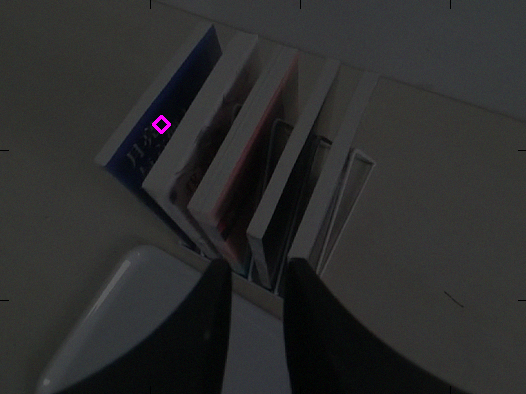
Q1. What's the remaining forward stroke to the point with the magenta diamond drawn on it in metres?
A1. Approx. 0.183 metres

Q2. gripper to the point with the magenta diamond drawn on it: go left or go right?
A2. Left

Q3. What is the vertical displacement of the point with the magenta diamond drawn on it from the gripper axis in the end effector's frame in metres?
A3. Up: 0.008 metres

